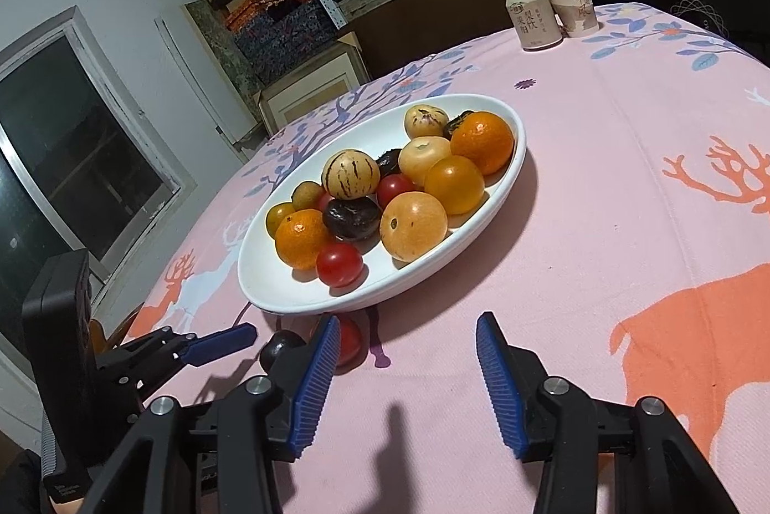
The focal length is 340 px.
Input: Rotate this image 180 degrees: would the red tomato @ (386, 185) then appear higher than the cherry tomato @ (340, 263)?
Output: No.
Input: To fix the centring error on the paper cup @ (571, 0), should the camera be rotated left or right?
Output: Right.
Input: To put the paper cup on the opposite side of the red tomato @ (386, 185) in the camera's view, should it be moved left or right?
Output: Left.
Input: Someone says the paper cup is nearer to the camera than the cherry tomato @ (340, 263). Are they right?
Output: No.
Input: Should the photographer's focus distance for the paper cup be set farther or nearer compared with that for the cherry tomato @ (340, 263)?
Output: Farther.
